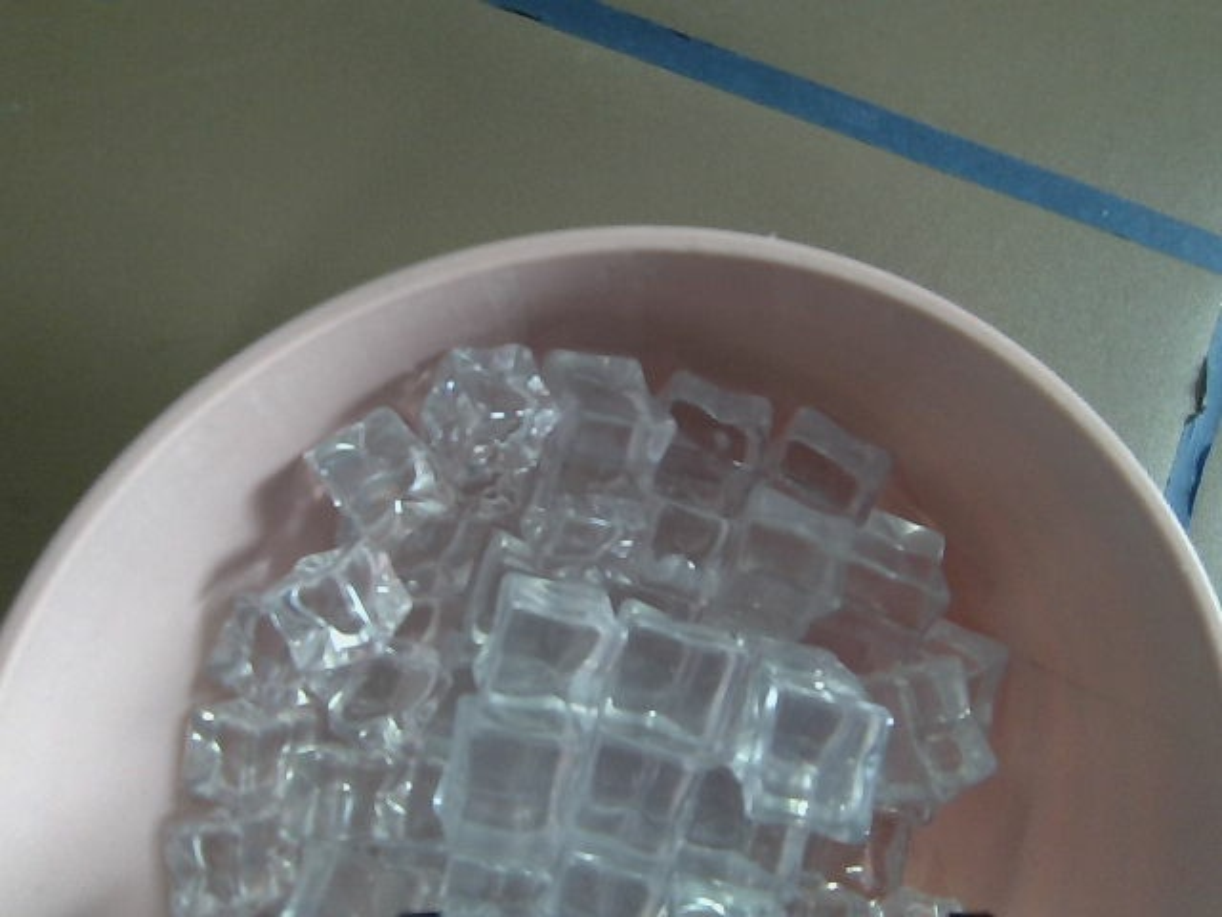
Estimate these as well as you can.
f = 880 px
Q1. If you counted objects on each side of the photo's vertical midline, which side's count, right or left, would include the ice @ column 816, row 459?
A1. right

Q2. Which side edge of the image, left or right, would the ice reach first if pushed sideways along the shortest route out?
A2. right

